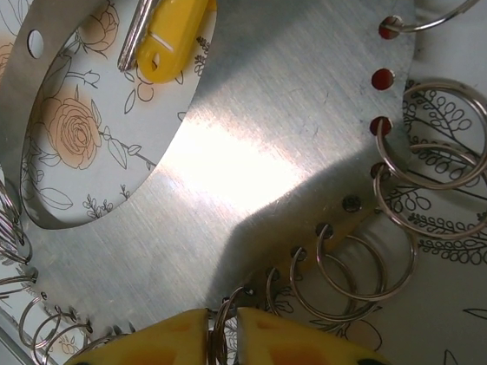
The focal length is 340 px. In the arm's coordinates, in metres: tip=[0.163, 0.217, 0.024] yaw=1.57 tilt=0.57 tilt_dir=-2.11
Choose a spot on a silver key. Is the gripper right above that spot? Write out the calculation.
Silver key: at (128, 64)
Where the gripper would land: (234, 311)
Error right in the image ≈ -0.040 m
Error up in the image ≈ 0.074 m
Image right, in the arm's axes = (cos(yaw), sin(yaw)) = (cos(1.57), sin(1.57)) = (0.001, 1.000)
Image up, in the arm's axes = (-sin(yaw), cos(yaw)) = (-1.000, 0.001)
Move = error right * image right + error up * image up = -0.040 * (0.001, 1.000) + 0.074 * (-1.000, 0.001) = (-0.074, -0.040) m
Target = tip + move = (0.163, 0.217) + (-0.074, -0.040) = (0.089, 0.177) m
Distance to move = sqrt((-0.074)^2 + (-0.040)^2) = 0.084 m
Lined up (within 0.02 m)? 0.084 >= 0.02, so no
